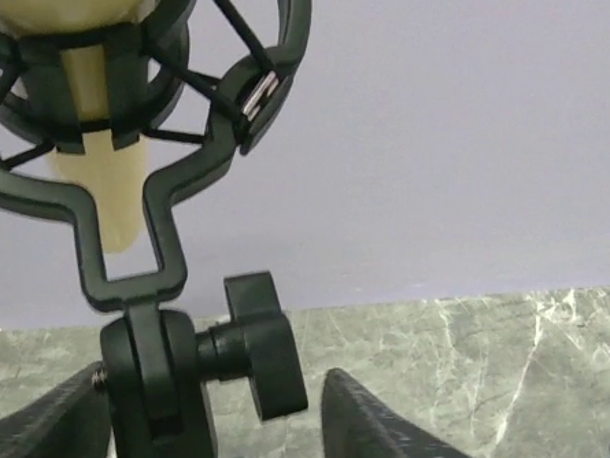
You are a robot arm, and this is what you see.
1. Is the gripper going to be short of the pale yellow microphone at (43, 4) even after moving 3.9 centimeters in the direction it points? Return a boolean.
False
2. Left/right offset of the pale yellow microphone at (43, 4) with respect to the end effector in centimetres? Positive means right.
-2.6
